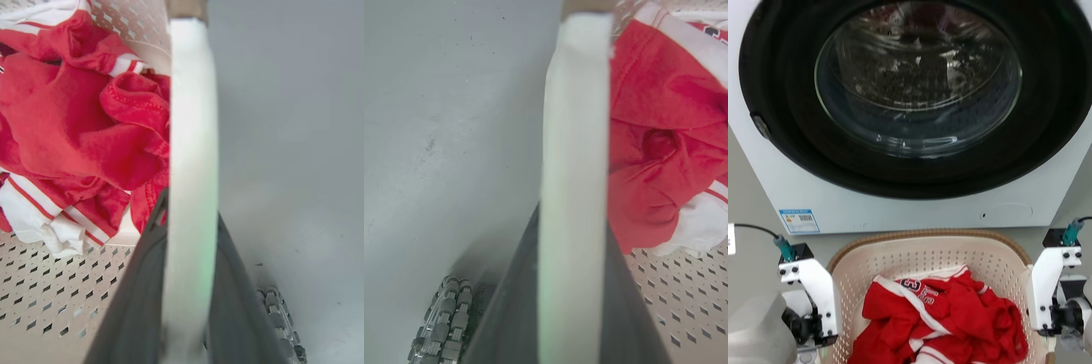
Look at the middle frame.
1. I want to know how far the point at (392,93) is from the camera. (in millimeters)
It's 394 mm away.
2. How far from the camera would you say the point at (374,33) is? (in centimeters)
Maybe 37.7 cm.
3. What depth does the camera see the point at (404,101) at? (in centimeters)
It's 39.7 cm away.
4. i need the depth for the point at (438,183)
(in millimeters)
427 mm or so.
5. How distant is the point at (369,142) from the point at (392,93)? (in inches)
roughly 3.3 in
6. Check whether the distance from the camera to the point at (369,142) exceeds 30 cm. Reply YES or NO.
YES.
